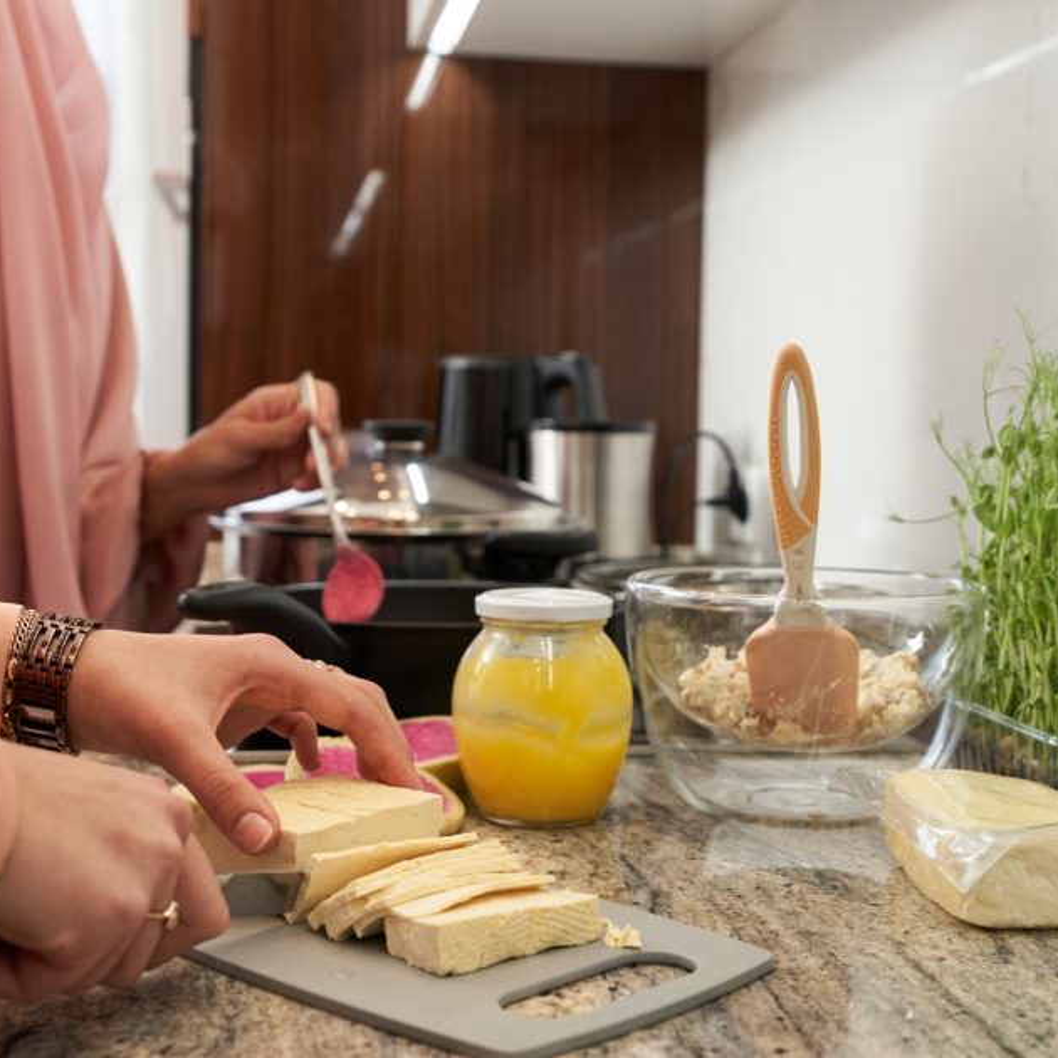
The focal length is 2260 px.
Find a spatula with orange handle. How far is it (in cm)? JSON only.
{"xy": [801, 625], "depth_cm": 130.1}
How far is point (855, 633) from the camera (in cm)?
131.7
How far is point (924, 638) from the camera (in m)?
1.32
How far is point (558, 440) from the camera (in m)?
2.44
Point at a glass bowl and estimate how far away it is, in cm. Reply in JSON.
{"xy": [780, 751], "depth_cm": 131.8}
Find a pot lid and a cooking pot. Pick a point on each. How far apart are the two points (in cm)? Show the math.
Pot lid: at (413, 494), depth ~ 193.9 cm
Cooking pot: at (408, 519), depth ~ 189.8 cm
Difference in the image plane ~ 2.3 cm
Depth difference = 193.9 - 189.8 = 4.1 cm
Total distance = sqrt(difference in the image plane**2 + depth difference**2) = sqrt(2.3**2 + 4.1**2) = 4.7 cm
